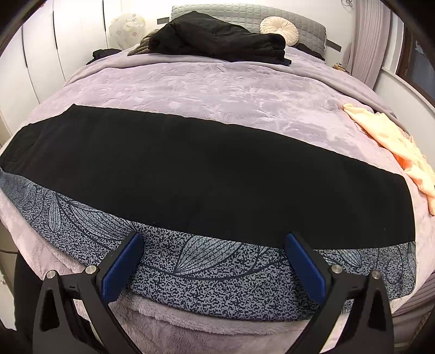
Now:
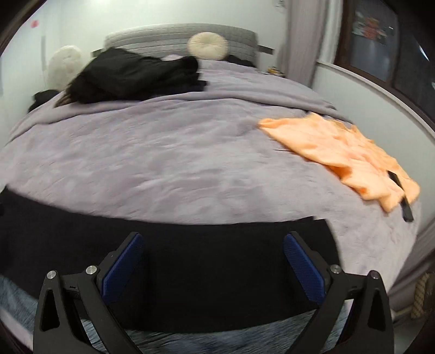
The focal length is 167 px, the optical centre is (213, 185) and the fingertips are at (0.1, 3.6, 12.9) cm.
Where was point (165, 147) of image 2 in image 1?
[270, 99]
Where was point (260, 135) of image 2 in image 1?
[345, 115]
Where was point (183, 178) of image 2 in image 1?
[297, 124]
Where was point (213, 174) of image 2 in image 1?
[320, 129]
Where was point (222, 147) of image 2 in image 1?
[319, 114]
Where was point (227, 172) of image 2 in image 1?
[329, 131]
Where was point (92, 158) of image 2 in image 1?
[192, 92]
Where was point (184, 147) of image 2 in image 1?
[288, 103]
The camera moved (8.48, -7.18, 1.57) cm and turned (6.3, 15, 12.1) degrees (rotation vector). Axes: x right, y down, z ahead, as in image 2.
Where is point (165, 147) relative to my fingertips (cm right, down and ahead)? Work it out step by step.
Match in image 1: (270, 99)
Lens distortion: too large to triangulate
Depth ≈ 28.1 cm
Right of the camera ≈ -8.4 cm
Down from the camera ≈ -6.7 cm
Offset = (right, down, depth) − fingertips = (-8.4, -6.7, 28.1) − (0.1, 3.6, 12.9) = (-8.5, -10.3, 15.2) cm
Is that point where the fingertips would close? no
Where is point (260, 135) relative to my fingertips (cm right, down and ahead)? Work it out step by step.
Match in image 1: (345, 115)
Lens distortion: too large to triangulate
Depth ≈ 33.0 cm
Right of the camera ≈ 9.9 cm
Down from the camera ≈ -10.4 cm
Offset = (right, down, depth) − fingertips = (9.9, -10.4, 33.0) − (0.1, 3.6, 12.9) = (9.8, -14.0, 20.1) cm
Is that point where the fingertips would close? no
